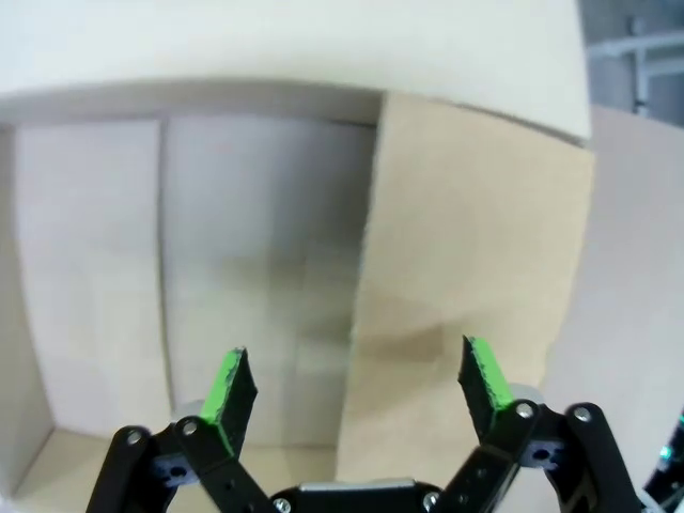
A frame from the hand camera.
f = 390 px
> What's the depth of the point at (524,416) in this frame, in centimeters? Just the number.
9.1
> Would you say the point at (213,436) or the point at (337,231) is farther from the camera?
point at (337,231)
> Estimate the camera's range to the point at (647,431). Give it in centimeters. Just the number.
40.6
> Tell me the distance from the camera to the point at (177,326). Give it in centimeters. Just the number.
25.6
